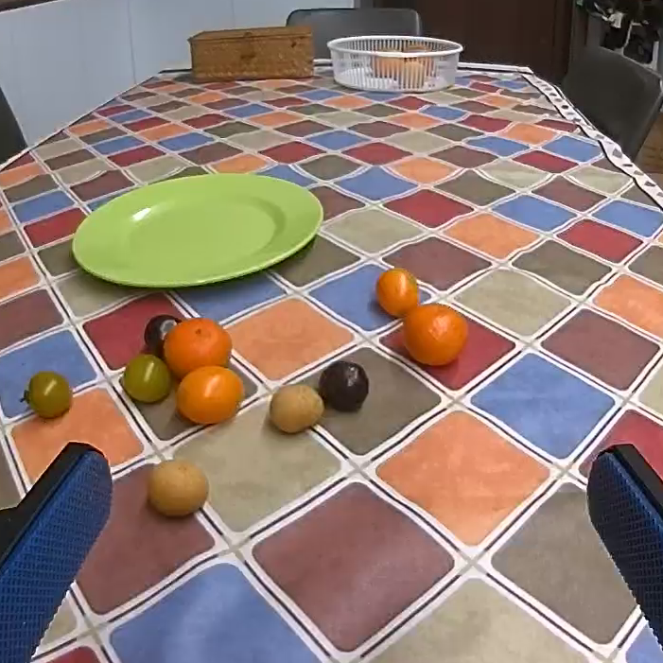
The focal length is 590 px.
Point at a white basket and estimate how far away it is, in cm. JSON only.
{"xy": [370, 63], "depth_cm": 98.2}
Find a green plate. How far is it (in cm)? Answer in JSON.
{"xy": [218, 225], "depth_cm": 51.9}
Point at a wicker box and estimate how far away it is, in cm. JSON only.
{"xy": [254, 50], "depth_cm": 111.6}
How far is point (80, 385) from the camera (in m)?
0.334
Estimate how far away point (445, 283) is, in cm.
43.8
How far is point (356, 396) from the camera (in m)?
0.314
